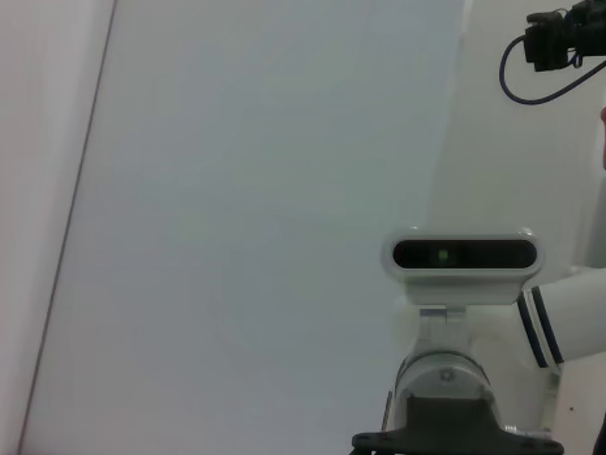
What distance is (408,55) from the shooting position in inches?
34.20

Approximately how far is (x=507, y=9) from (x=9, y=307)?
1.57m

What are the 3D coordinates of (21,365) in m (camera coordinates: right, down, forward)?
(-0.296, 0.146, 0.858)

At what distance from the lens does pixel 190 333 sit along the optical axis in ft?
2.88

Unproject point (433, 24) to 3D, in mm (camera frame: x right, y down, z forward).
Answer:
(143, -224, 868)

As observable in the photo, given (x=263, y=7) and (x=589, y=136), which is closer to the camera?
(x=263, y=7)

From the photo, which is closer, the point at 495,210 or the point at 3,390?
the point at 3,390

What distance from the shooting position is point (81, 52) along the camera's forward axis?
86.6 cm

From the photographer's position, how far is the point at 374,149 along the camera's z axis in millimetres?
869

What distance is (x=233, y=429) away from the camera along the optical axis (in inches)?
34.39

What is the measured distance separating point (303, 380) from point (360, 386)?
63 millimetres

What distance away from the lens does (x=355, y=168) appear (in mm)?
871

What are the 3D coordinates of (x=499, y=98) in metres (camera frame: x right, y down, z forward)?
(0.495, -0.325, 1.980)

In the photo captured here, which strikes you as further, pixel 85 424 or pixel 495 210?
pixel 495 210

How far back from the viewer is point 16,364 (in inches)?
33.39

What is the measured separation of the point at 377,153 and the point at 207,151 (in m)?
0.19

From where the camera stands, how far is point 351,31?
0.88 m

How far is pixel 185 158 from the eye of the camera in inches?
35.09

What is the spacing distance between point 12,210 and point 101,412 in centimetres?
24.6

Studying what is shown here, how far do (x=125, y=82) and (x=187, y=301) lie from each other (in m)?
0.26

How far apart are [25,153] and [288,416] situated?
0.39 m
